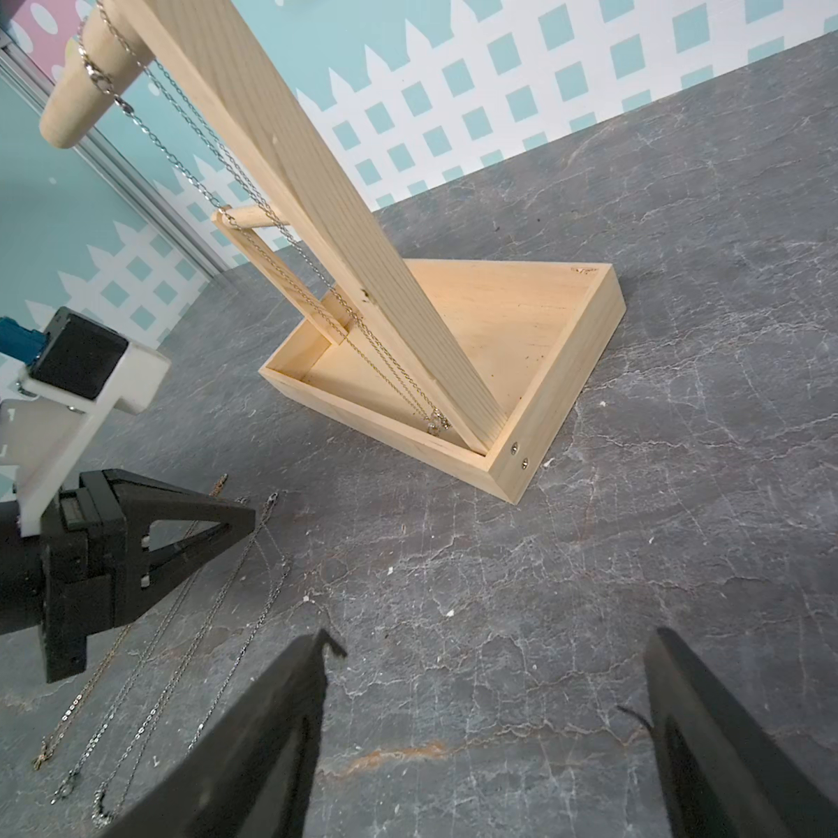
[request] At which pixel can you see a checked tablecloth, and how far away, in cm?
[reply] Not in frame
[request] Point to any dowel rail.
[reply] (73, 95)
